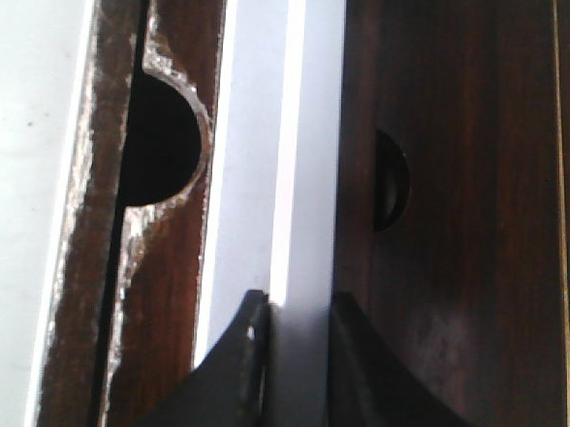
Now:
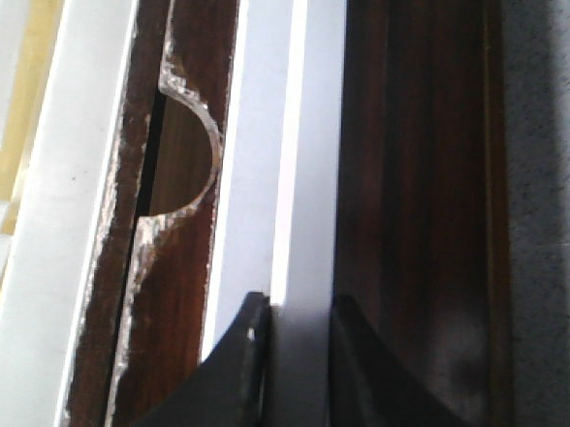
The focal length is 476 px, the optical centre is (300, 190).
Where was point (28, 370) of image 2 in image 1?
out of view
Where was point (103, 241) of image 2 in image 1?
[76, 213]
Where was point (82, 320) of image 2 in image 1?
[52, 324]
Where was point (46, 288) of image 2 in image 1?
out of view
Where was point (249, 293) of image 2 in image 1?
moved
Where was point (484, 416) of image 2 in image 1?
[557, 418]
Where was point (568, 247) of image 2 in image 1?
out of view
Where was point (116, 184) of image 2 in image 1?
[92, 132]
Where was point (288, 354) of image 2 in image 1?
moved
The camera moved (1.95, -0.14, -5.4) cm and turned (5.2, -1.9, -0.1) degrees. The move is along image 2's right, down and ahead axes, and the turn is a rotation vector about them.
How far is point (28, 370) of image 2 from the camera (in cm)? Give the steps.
In image 1: out of view, so can't triangulate
Depth ≈ 17.3 cm
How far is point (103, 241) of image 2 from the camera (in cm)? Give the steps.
In image 1: (76, 213)
Lens distortion: small
Without the rotation = (76, 213) rotated by (-5.2, 1.9, 0.1) degrees = (93, 256)
Shift in y = 256 - 241 = 15 px
Pixels from centre = 256 - 190 = 66 px
Depth = (focal length × move down - pixels from centre × move ahead) / shift = (476 × (-0.14) - 66 × (-5.4)) / 15 = (-66.64 - (-356.4)) / 15 = 289.76 / 15 = 19.3 cm
